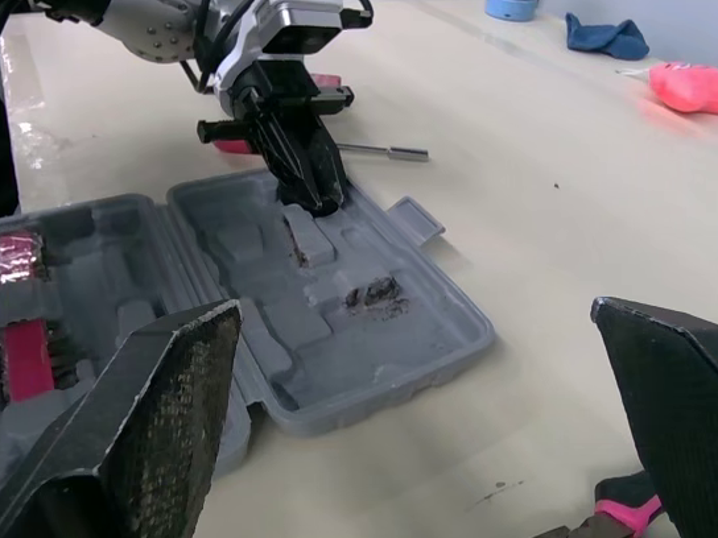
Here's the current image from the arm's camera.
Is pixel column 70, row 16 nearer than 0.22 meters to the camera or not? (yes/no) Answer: No
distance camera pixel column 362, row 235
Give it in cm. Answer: Around 32.0 centimeters.
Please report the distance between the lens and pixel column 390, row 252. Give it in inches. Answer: Looks like 12.2 inches.
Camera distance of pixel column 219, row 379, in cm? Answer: It's 9.0 centimeters away.
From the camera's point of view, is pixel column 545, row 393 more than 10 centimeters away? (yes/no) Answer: Yes
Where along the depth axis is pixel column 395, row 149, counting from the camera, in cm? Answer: Its depth is about 41.5 centimeters.
